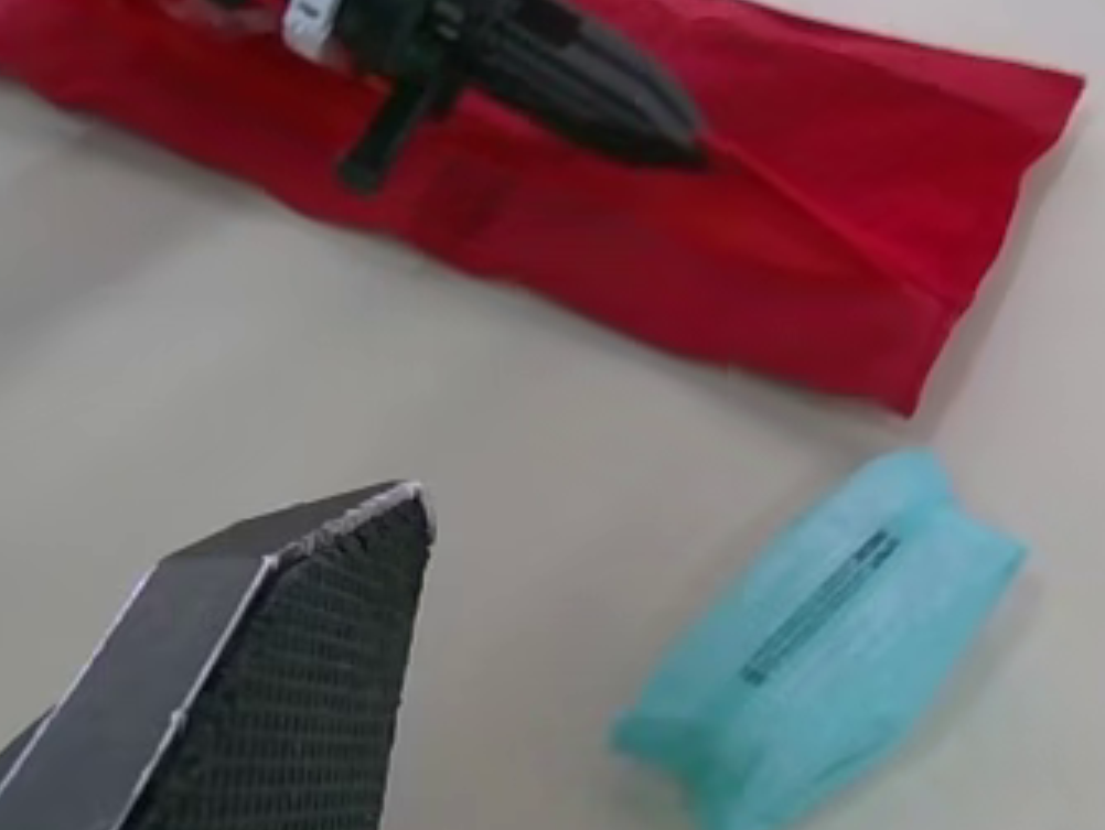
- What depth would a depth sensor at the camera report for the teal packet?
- About 280mm.
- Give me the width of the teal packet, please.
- About 51mm.
